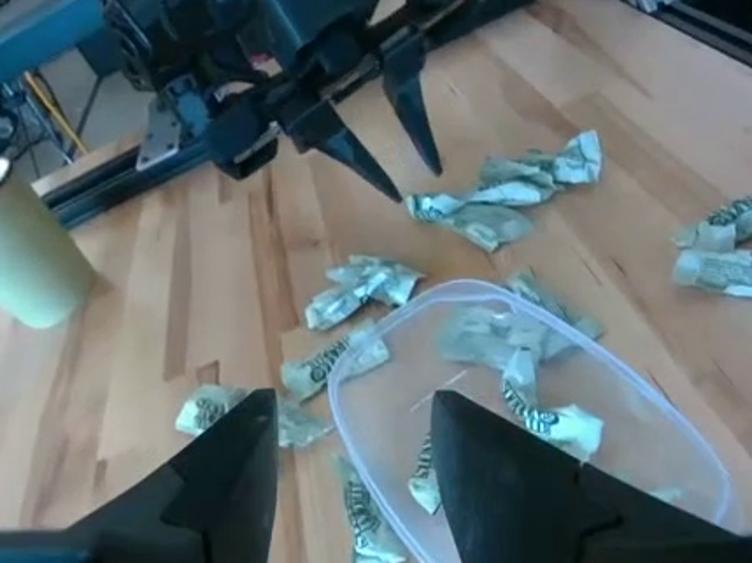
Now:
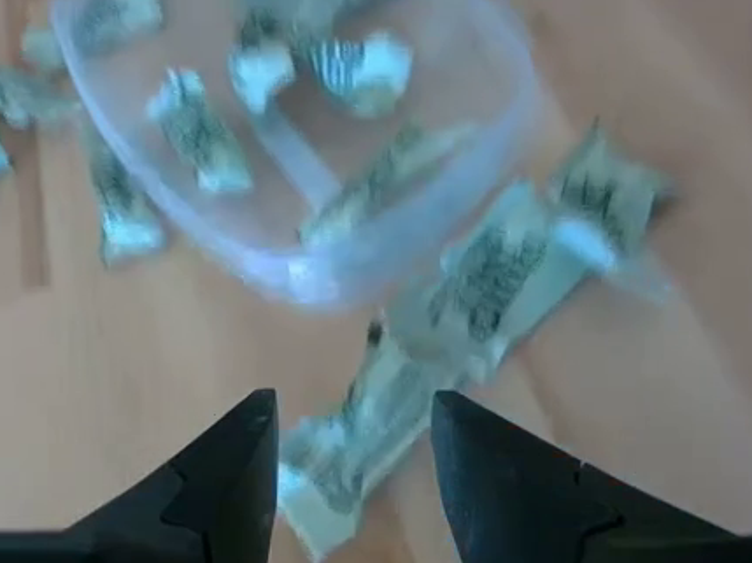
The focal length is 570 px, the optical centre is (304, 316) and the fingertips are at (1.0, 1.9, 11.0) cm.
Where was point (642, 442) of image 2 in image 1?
out of view
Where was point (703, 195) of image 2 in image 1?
out of view
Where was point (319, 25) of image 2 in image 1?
[524, 382]
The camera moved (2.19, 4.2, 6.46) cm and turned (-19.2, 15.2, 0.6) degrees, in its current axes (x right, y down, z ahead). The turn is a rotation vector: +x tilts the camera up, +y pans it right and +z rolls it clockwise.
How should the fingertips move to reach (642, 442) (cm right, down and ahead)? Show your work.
In image 1: out of view, so can't triangulate
Estimated depth ≈ 13.6 cm
Right of the camera ≈ 8.2 cm
Down from the camera ≈ 3.1 cm
Offset = (right, down, depth) - fingertips = (8.2, 3.1, 13.6) - (1.0, 1.9, 11.0) = (7.2, 1.2, 2.6) cm
Between the fingers? no
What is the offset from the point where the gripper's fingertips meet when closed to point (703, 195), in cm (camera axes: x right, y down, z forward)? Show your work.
In image 1: out of view, so can't triangulate
Estimated depth ≈ 15.6 cm
Right of the camera ≈ 11.1 cm
Down from the camera ≈ -3.3 cm
Offset = (right, down, depth) - fingertips = (11.1, -3.3, 15.6) - (1.0, 1.9, 11.0) = (10.1, -5.2, 4.6) cm
Between the fingers? no
